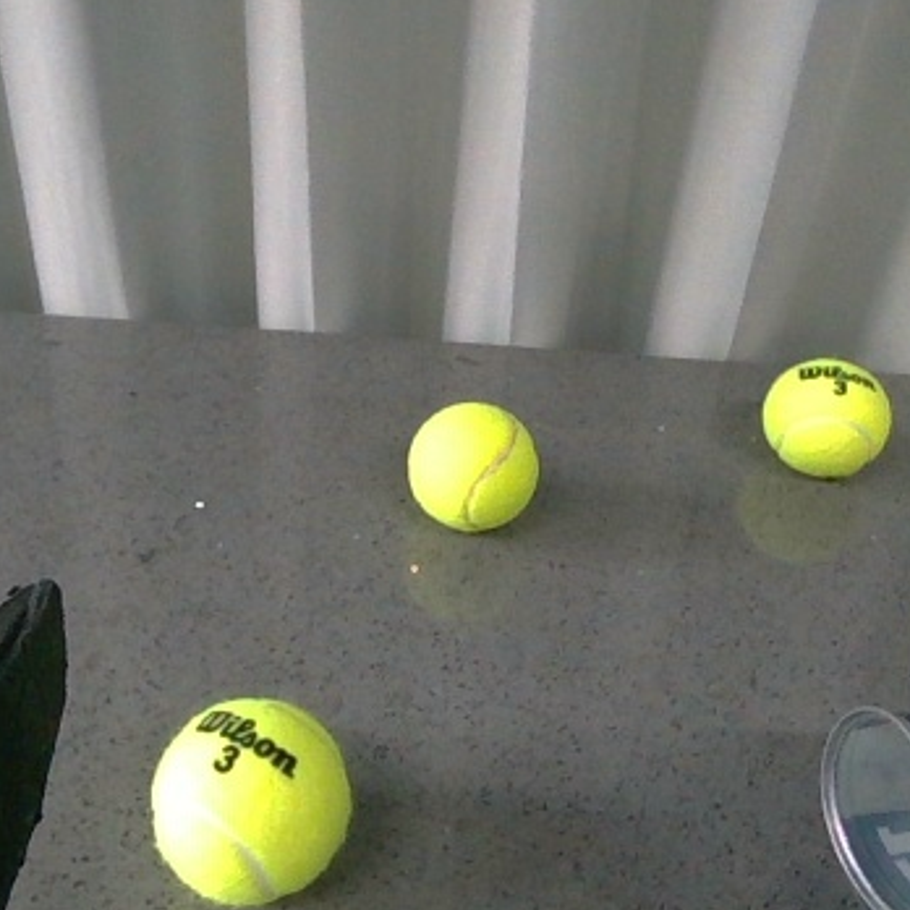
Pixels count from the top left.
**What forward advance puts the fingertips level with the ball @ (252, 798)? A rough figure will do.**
151 millimeters

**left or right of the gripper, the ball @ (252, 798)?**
left

